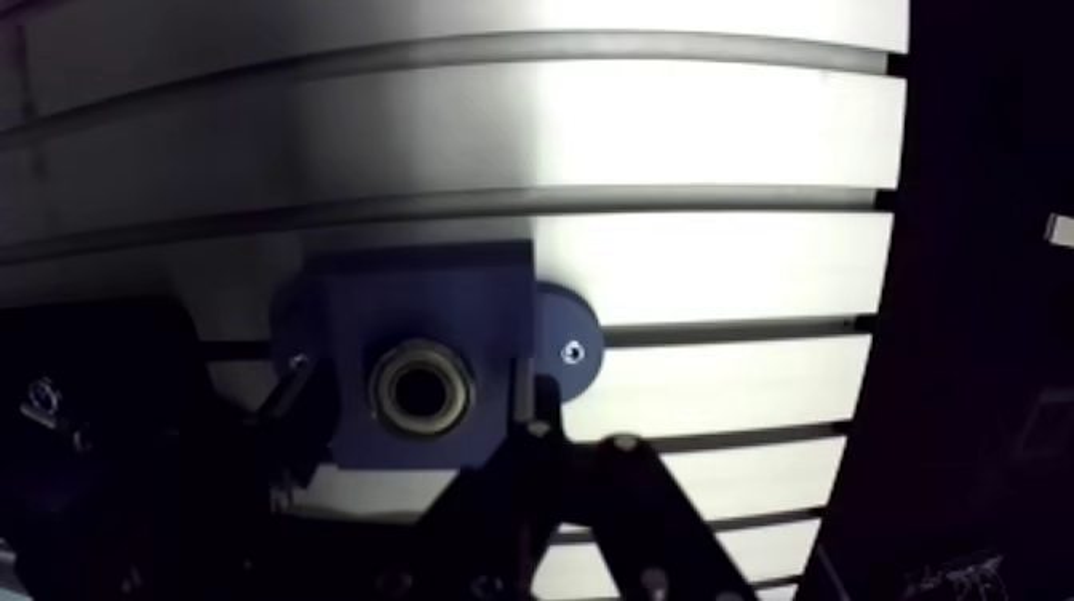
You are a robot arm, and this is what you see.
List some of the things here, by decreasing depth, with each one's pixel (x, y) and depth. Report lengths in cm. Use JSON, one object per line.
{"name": "blue mounting block", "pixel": [425, 346], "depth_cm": 18.3}
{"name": "metal ring", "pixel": [422, 357], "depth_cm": 18.2}

